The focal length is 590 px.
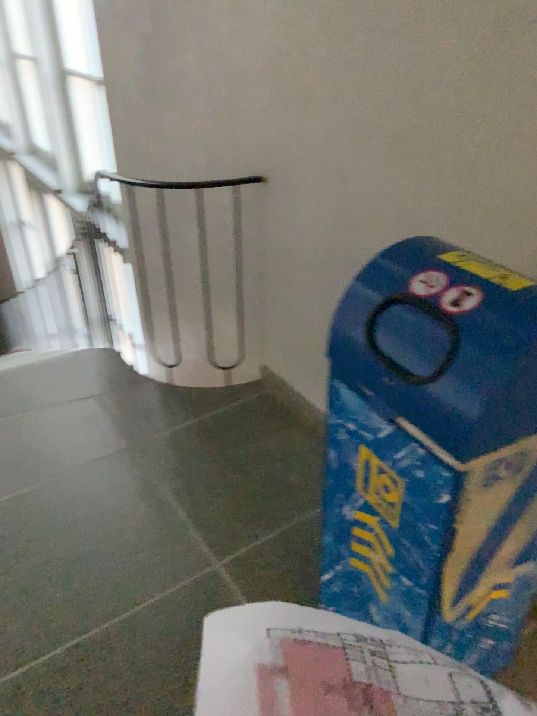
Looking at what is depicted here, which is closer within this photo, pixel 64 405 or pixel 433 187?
pixel 433 187

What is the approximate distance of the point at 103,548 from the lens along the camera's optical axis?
190 cm

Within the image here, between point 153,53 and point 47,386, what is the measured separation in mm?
1632

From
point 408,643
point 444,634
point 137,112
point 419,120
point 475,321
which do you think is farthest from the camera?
point 137,112

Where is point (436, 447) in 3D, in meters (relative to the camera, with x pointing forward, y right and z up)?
(0.98, 0.28, -0.16)

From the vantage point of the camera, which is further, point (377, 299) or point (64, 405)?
point (64, 405)

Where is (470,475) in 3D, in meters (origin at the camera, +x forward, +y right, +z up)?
(0.98, 0.33, -0.21)

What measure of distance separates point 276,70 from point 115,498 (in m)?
1.57

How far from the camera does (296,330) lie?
2395mm

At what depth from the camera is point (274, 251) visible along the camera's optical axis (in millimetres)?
2340

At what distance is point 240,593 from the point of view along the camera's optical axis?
1.75m

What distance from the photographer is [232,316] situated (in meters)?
2.90

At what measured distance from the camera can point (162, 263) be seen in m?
3.49

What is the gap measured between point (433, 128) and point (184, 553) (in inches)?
56.4

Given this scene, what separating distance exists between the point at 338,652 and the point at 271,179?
6.80 feet

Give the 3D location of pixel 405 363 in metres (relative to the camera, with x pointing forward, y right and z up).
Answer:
(1.02, 0.24, -0.02)

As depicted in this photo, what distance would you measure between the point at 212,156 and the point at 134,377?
3.44 feet

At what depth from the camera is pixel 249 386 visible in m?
2.66

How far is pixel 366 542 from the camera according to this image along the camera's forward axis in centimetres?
129

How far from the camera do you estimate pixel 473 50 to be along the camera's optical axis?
4.37ft

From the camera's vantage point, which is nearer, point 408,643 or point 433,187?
point 408,643

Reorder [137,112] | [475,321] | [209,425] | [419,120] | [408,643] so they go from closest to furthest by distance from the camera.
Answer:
[408,643], [475,321], [419,120], [209,425], [137,112]

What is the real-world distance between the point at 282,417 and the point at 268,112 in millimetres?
1176
